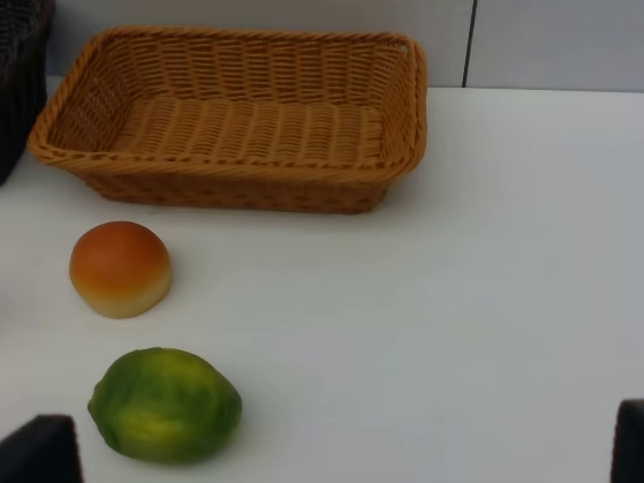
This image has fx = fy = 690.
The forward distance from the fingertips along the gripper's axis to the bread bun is 32.7 cm.
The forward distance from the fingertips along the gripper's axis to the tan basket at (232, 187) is 40.9 cm.
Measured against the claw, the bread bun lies left.
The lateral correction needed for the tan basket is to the left.
